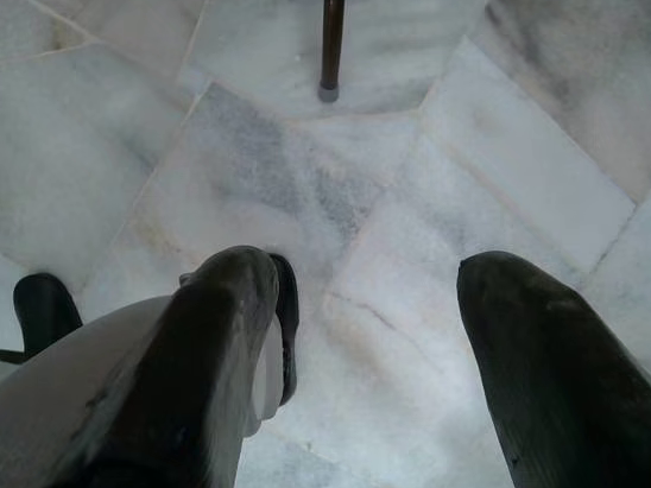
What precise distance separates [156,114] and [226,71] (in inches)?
4.28

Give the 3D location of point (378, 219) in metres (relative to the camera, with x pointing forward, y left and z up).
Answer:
(0.636, -0.070, 0.033)

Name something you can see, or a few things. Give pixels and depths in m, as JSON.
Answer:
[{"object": "thin board leg", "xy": [333, 30], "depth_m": 0.505}]

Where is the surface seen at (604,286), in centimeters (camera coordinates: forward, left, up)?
(63.8, -37.7, -5.8)

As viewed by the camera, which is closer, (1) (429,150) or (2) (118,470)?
(2) (118,470)

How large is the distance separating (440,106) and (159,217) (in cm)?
40.1

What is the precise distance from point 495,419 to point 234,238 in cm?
57.6

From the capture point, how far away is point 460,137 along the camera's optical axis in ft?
2.067

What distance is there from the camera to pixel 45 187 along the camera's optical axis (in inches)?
25.10

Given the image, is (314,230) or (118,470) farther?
(314,230)

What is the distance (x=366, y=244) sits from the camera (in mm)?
637

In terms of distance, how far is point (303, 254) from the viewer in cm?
63.8

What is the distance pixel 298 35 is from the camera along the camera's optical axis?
62.2cm

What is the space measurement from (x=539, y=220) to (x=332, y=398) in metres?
0.368

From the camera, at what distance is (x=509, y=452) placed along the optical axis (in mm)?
79

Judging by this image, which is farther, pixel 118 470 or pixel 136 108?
pixel 136 108

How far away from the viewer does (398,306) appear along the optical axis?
0.641 metres

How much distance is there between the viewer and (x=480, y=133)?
0.630 m
